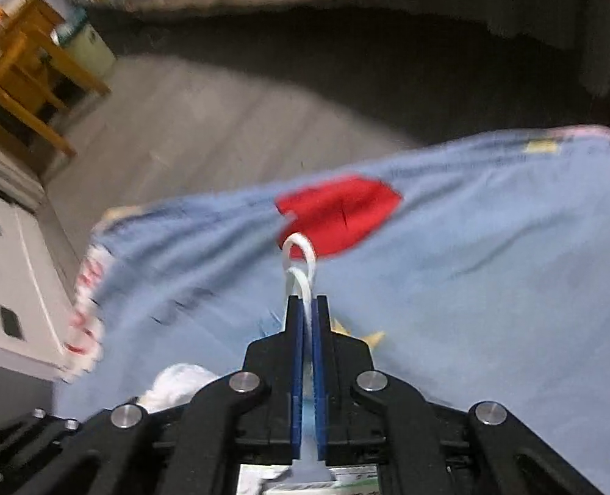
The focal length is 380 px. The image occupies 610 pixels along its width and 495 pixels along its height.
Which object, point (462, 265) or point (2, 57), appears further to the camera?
point (2, 57)

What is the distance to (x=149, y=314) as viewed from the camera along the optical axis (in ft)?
1.009

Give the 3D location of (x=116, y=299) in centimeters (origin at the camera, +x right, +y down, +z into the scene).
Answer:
(-18.2, 5.2, 32.8)

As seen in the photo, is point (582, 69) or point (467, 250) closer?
point (467, 250)

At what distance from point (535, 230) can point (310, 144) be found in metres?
0.483

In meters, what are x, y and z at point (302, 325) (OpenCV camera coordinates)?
(-0.001, 0.024, 0.113)

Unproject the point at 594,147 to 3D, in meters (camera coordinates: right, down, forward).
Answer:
(0.210, -0.068, 0.205)

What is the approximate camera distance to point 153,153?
2.740ft

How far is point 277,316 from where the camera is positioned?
0.264 metres

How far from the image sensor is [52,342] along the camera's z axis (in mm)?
568

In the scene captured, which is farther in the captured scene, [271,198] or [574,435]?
[271,198]

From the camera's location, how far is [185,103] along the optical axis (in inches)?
34.08

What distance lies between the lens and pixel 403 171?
0.835 ft

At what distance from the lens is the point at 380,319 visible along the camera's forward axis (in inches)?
9.13

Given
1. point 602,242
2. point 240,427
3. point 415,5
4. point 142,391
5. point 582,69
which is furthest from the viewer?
point 415,5

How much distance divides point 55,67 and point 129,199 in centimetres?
92.6

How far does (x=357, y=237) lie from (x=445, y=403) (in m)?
0.126

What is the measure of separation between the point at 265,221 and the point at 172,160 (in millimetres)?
595

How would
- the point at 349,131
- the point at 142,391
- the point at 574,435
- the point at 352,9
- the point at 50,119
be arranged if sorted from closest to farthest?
the point at 574,435 < the point at 142,391 < the point at 349,131 < the point at 352,9 < the point at 50,119

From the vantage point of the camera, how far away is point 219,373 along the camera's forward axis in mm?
265

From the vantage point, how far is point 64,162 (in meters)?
1.073

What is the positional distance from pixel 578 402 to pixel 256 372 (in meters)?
0.190

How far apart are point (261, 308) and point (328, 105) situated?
0.497m
